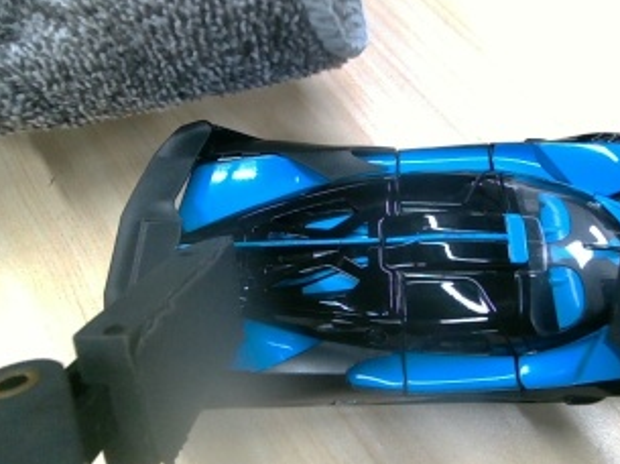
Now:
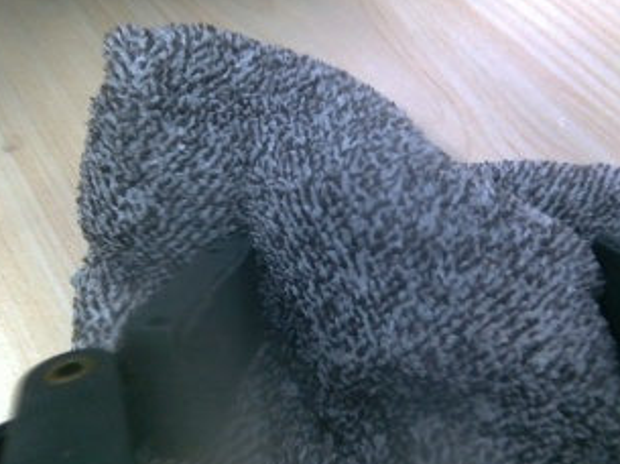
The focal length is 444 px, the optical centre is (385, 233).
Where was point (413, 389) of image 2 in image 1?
out of view
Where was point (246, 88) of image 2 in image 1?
out of view
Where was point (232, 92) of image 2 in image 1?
out of view
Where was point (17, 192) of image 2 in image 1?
out of view
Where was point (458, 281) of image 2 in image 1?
out of view
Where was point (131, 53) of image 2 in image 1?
out of view
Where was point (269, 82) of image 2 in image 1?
out of view
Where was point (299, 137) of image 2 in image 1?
out of view
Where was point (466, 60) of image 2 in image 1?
out of view
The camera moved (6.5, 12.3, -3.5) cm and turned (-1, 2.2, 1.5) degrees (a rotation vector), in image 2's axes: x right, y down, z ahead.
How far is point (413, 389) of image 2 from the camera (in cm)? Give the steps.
Same point in image 1: out of view, so can't triangulate
Depth by eye ≈ 7.9 cm
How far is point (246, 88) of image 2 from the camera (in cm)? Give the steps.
Same point in image 1: out of view, so can't triangulate
Depth by eye ≈ 9.1 cm
